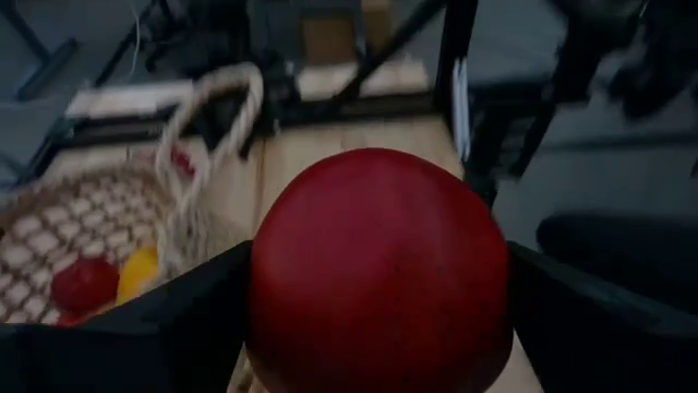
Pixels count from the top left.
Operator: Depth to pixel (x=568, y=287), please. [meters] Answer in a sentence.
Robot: Pixel (x=568, y=287) lies at roughly 0.076m from the camera.
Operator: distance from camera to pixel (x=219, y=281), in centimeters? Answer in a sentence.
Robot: Along the camera's viewing axis, pixel (x=219, y=281) is 7.8cm out.
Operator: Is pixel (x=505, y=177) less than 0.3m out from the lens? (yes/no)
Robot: No
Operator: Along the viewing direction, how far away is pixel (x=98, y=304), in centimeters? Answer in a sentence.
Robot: In camera coordinates, pixel (x=98, y=304) has a depth of 36.7cm.
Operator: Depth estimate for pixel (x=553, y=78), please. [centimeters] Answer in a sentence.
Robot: From where the picture was taken, pixel (x=553, y=78) is about 66.8cm away.
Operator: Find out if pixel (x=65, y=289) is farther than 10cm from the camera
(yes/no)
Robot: Yes
